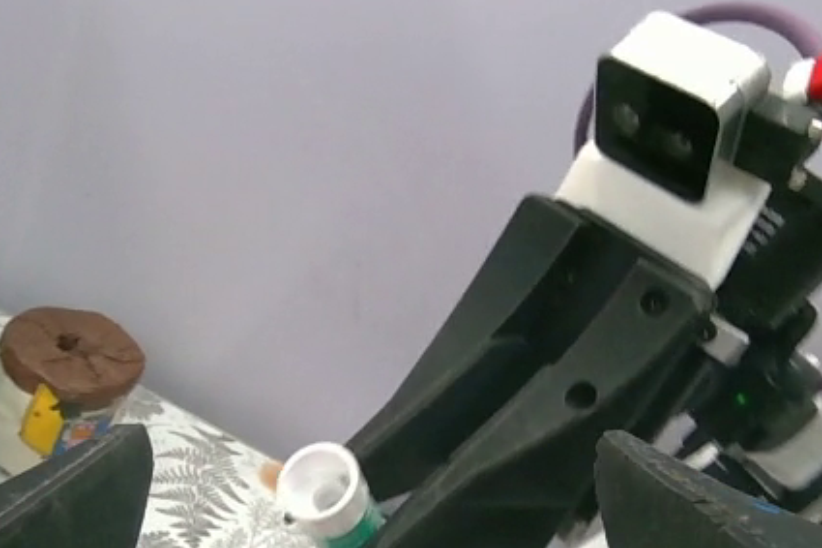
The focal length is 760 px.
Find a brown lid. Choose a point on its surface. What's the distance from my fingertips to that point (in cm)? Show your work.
Where the fingertips would meet: at (370, 445), depth ≈ 14.9 cm
Brown lid: at (72, 351), depth ≈ 62.5 cm
Forward = object depth - fingertip depth = 62.5 - 14.9 = 47.6 cm
Right of the fingertips ≈ -25.1 cm
Down from the fingertips ≈ -2.0 cm
Total distance = sqrt(forward^2 + right^2 + down^2) = sqrt(47.6^2 + (-25.1)^2 + (-2.0)^2) = 53.8 cm
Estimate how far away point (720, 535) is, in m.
0.096
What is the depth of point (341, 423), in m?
0.813
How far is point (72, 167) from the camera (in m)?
0.745
